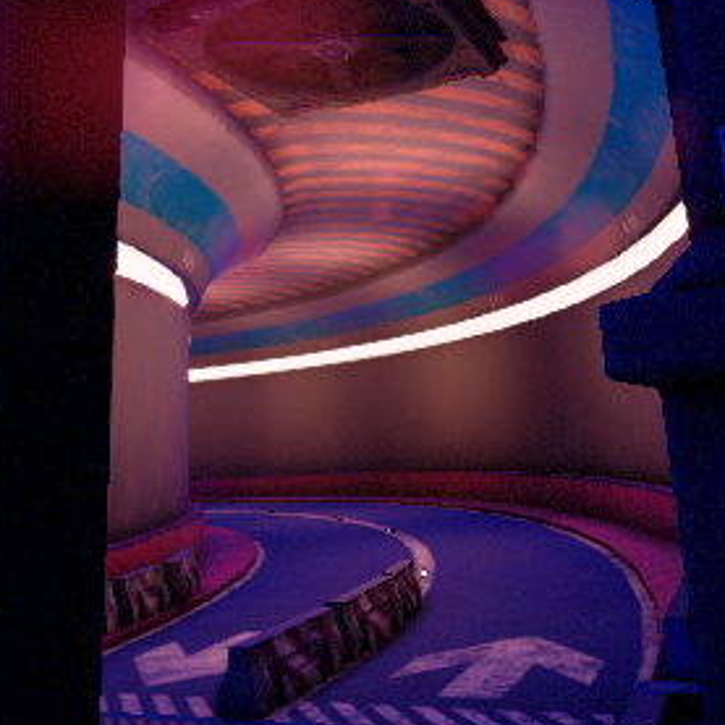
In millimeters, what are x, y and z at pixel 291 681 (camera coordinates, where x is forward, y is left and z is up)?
(12811, 879, -4189)

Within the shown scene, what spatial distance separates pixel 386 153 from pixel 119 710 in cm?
1775

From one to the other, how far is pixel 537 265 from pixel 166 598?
64.4 feet

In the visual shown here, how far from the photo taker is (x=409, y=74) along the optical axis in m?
18.2

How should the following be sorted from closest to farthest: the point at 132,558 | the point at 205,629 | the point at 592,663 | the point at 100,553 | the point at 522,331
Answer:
the point at 100,553
the point at 592,663
the point at 205,629
the point at 132,558
the point at 522,331

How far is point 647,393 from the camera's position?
1007 inches

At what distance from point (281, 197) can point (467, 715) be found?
1935 centimetres

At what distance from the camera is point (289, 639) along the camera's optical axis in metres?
13.1

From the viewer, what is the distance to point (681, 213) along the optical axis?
2091cm

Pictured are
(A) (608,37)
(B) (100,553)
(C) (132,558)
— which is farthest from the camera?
(C) (132,558)

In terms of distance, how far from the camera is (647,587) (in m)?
17.5

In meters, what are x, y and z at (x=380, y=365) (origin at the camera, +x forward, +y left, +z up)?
(49.27, -1.24, 0.28)

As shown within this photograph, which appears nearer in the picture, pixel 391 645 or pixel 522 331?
pixel 391 645

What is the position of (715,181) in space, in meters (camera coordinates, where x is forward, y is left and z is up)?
(5.52, -2.48, 1.27)

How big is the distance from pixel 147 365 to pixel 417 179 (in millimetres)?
11416

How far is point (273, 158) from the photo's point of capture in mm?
24788

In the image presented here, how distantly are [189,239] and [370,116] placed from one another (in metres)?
6.64

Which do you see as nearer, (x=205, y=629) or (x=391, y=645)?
(x=391, y=645)

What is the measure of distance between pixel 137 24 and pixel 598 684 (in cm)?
1309

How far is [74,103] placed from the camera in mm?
1051

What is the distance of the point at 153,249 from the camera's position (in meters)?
23.1

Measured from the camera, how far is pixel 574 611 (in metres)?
16.6
